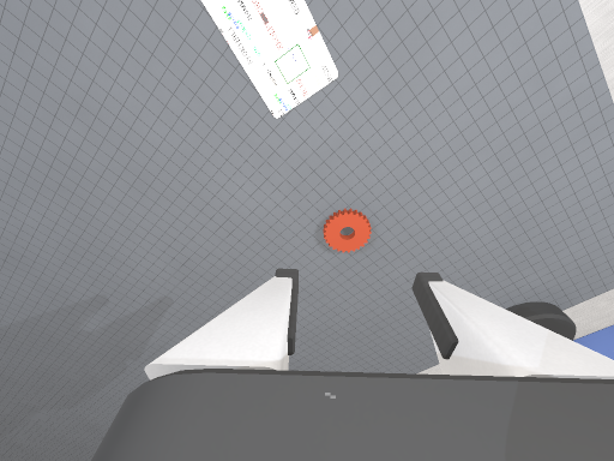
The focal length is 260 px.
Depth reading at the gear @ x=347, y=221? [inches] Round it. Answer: 9 inches
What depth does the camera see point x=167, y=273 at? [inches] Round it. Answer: 11 inches
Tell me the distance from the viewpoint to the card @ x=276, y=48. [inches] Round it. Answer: 7 inches
